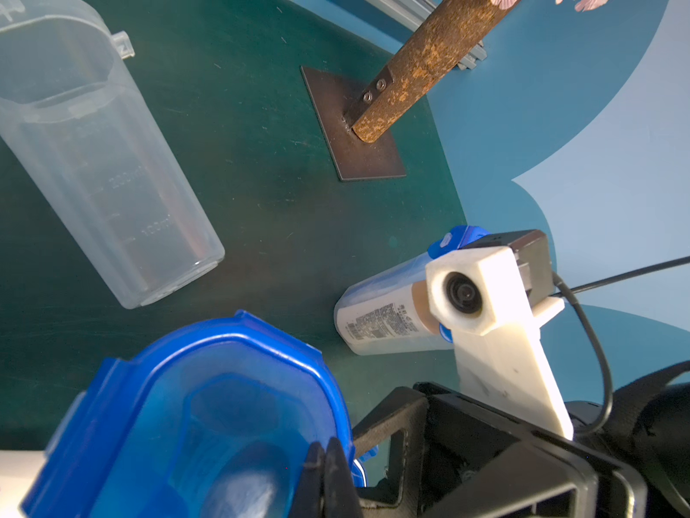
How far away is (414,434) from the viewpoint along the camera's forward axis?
0.145m

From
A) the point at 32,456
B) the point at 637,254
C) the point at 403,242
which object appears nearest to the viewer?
the point at 32,456

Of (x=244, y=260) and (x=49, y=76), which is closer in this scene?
(x=49, y=76)

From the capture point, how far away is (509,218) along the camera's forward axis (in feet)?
1.748

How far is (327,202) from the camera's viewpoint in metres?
0.321

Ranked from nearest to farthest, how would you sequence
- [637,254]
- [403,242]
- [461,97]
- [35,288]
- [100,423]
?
[100,423], [35,288], [403,242], [637,254], [461,97]

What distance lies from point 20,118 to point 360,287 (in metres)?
0.238

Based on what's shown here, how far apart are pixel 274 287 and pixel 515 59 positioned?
521mm

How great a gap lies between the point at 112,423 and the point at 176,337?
23 mm

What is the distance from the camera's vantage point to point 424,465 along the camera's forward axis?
144 millimetres

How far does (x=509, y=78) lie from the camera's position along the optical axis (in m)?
0.510

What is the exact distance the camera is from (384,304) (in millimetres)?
239

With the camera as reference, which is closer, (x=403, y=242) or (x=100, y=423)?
(x=100, y=423)

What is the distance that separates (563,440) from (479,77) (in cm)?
56.8

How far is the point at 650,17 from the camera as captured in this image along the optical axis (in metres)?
0.410

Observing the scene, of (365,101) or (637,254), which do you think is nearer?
(365,101)

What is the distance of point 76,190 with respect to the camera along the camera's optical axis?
0.134m

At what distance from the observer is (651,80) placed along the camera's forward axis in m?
0.415

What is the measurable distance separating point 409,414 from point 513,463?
0.168 ft

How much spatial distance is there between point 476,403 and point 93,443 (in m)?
0.150

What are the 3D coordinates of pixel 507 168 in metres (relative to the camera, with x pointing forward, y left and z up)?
(0.527, -0.272, 0.141)

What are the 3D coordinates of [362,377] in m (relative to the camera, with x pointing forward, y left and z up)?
(0.292, -0.017, -0.114)

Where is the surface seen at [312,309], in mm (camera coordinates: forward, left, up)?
(273, 33, -46)
